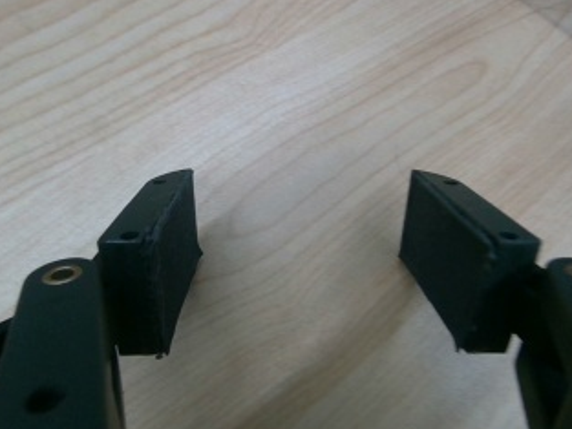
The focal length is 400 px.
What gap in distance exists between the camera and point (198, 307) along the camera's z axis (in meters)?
0.104

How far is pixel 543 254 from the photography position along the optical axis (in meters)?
0.114

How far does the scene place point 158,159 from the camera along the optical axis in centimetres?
12.0

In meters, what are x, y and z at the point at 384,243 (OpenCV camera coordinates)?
(0.028, 0.008, 0.113)

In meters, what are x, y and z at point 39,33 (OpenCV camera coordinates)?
(-0.086, -0.063, 0.136)

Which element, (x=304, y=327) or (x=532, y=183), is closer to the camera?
(x=304, y=327)

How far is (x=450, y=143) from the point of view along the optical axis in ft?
0.419

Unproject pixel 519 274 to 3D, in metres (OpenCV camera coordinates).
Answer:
(0.041, 0.011, 0.070)

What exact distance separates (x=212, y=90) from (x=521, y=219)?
0.104 metres

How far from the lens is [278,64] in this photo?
0.447 feet

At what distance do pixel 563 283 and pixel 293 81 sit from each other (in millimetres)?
99

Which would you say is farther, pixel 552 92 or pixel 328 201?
pixel 552 92

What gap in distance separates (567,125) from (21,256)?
0.567 feet

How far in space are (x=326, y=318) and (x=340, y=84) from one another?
7.8cm

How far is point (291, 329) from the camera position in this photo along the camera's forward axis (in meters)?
0.103

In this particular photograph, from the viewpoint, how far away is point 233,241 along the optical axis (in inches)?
4.37

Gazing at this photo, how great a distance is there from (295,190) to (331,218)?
1.4cm

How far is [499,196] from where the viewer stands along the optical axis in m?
0.121

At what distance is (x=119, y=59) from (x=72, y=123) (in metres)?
0.028

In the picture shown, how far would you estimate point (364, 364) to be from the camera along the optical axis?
10.0 cm
